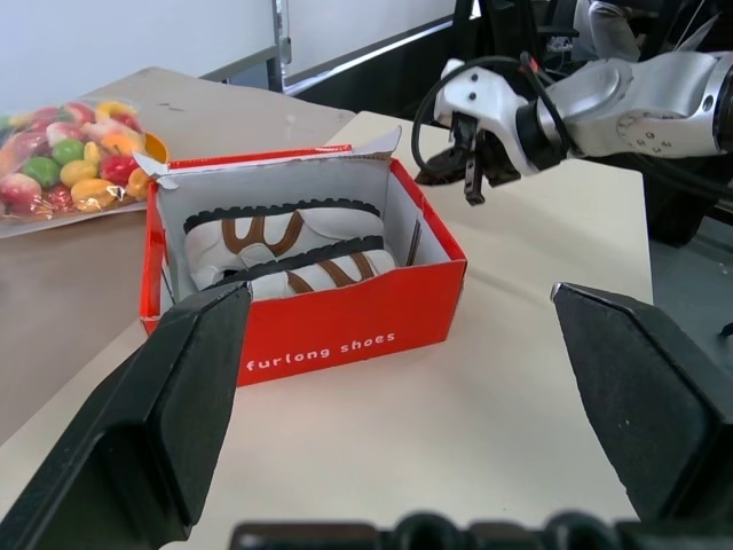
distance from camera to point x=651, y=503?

6.9 cm

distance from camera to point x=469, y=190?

35.8 cm

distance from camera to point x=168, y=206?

34.1 cm

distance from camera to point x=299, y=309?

26.0 cm

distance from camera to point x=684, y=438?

6.2 cm

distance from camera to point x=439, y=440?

26.5 cm

